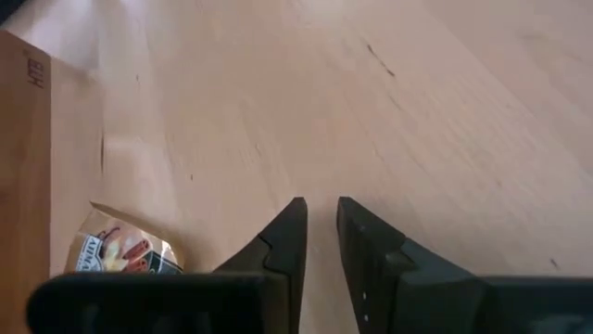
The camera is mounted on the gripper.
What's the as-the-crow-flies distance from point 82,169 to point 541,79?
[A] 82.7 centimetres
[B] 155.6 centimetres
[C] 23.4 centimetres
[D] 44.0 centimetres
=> C
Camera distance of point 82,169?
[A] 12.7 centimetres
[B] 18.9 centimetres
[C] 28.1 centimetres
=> B
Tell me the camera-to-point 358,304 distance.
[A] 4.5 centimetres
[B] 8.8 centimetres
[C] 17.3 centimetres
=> B
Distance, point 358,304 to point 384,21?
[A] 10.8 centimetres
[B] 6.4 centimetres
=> A
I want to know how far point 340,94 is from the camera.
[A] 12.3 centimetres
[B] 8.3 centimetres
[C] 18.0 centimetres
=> A
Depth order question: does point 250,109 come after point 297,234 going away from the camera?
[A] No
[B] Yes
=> B
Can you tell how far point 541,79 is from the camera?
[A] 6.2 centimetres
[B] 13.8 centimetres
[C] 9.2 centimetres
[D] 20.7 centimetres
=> C
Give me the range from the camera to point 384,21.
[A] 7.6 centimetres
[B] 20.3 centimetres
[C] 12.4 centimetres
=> C
